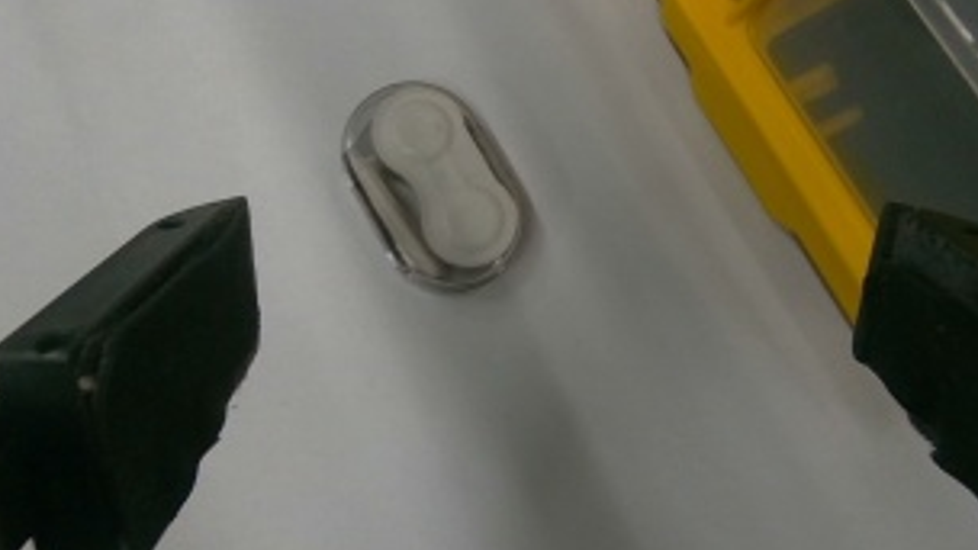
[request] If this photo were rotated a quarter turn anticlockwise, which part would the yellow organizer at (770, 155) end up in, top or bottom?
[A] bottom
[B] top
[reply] B
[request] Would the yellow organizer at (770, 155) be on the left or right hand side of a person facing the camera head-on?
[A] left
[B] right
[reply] A
